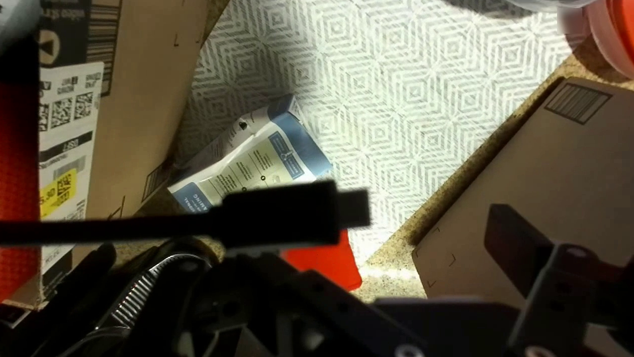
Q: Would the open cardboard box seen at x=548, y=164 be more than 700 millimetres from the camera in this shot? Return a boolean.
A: false
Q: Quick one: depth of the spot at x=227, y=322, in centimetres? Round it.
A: 11
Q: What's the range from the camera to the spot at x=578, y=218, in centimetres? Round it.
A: 34
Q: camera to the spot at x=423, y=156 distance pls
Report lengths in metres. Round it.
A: 0.50
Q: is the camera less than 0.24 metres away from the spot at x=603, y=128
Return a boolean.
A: false
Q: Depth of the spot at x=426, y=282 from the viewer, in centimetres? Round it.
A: 48
